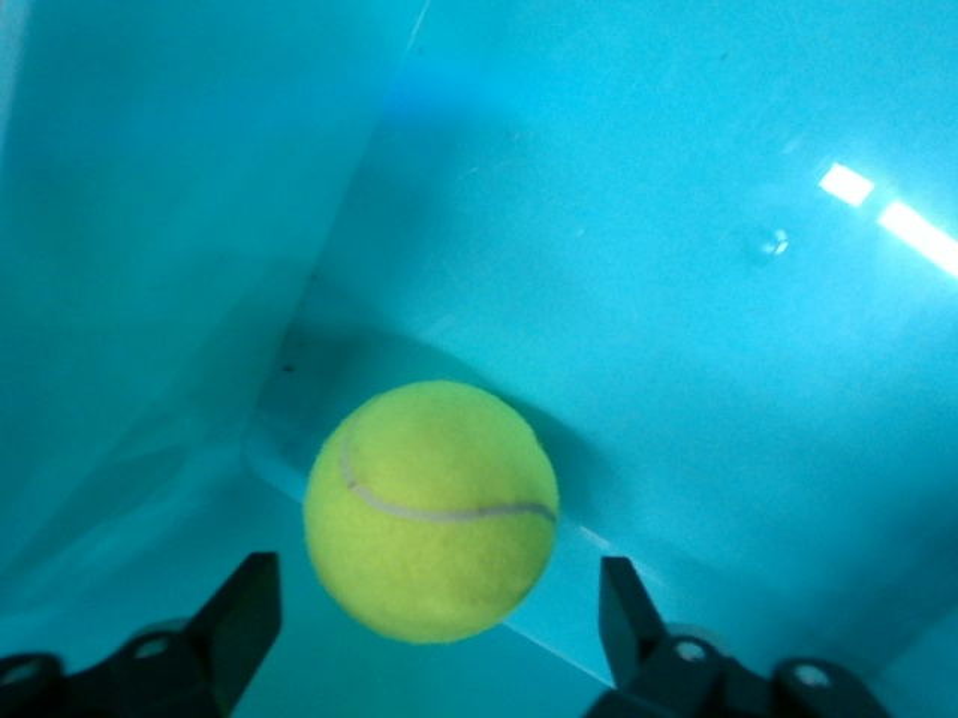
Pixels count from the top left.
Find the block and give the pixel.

I don't see the block anywhere in the frame.

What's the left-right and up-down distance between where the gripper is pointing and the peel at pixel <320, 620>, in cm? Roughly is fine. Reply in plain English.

I can't spot any peel.

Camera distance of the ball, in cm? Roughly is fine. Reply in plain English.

The distance from the camera to the ball is 15 centimeters.

